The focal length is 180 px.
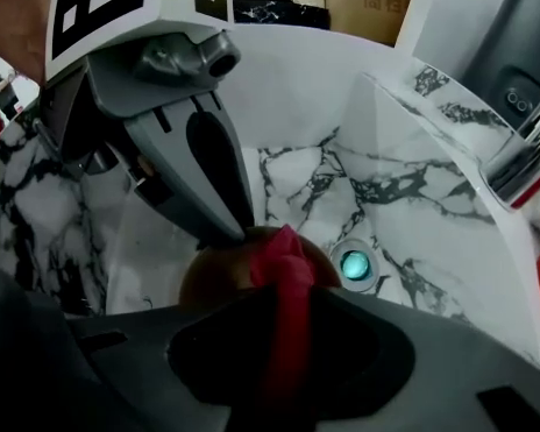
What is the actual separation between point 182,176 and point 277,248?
0.274 feet

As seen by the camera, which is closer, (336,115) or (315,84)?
(315,84)

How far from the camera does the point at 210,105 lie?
0.11 meters

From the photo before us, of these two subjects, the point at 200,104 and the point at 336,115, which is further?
the point at 336,115

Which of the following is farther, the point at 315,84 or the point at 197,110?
the point at 315,84

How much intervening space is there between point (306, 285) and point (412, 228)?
11.8cm

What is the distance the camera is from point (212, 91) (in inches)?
4.45

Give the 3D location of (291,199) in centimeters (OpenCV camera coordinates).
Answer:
(2.7, -2.1, 22.2)

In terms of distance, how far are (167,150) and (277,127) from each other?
205mm

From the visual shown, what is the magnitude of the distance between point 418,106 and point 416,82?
7.8 centimetres

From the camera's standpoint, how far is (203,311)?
0.231 ft

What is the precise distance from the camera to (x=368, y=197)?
0.660 feet

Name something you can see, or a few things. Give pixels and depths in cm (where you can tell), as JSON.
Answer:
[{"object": "red cloth", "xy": [289, 270], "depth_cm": 11.8}, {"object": "small brown bowl", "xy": [212, 275]}]

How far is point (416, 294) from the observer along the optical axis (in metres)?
0.13

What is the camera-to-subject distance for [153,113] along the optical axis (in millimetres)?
65

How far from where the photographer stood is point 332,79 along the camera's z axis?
0.583ft

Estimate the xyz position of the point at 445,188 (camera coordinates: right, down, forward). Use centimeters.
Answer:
(13.4, -1.9, 9.5)

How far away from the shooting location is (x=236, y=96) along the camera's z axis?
0.20 meters
